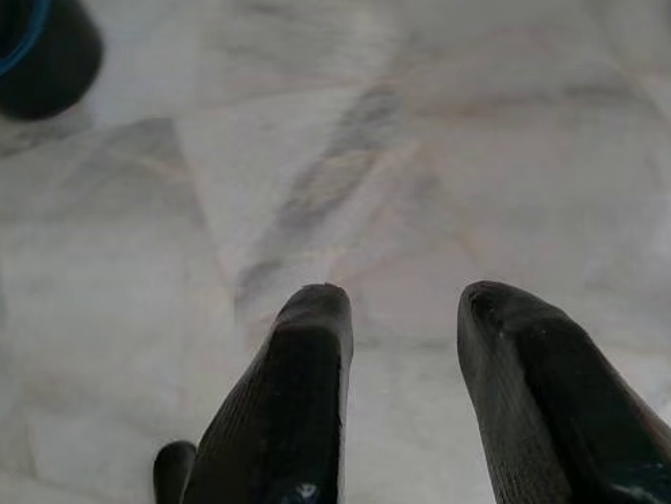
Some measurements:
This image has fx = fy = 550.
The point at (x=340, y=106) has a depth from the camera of 83.0 centimetres.
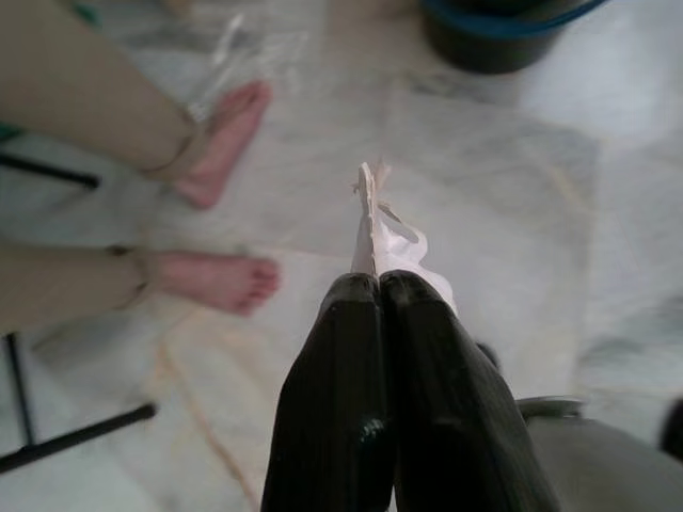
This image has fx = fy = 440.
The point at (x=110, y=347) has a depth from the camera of 76.3 centimetres.
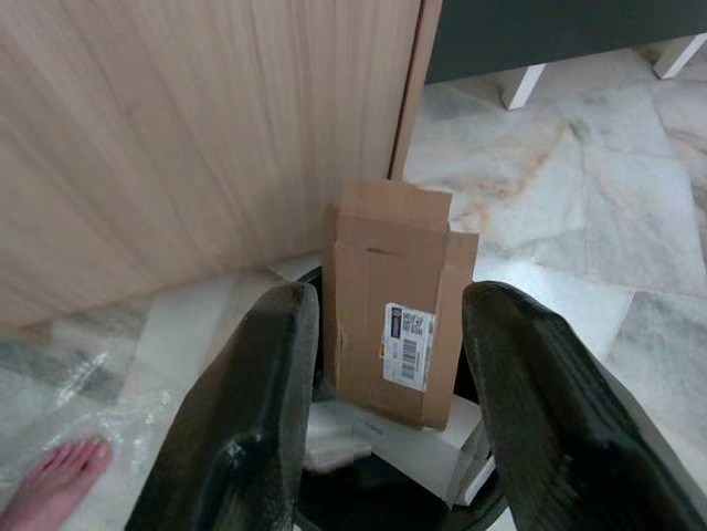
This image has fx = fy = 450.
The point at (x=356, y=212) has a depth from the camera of 42.7 centimetres.
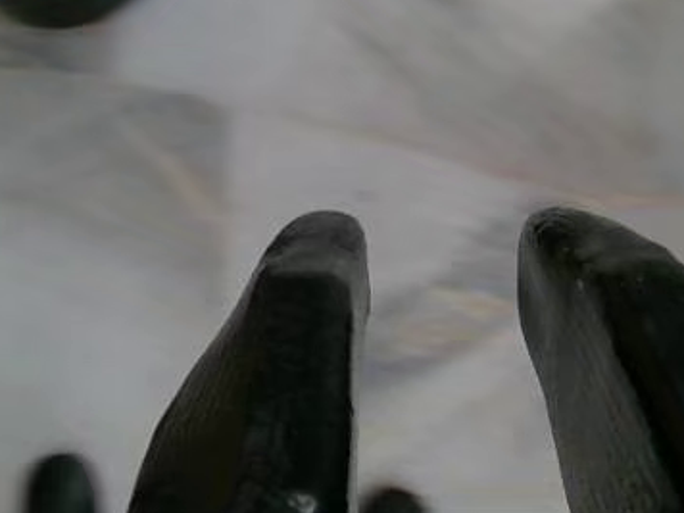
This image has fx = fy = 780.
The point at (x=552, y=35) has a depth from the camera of 77.2 centimetres.
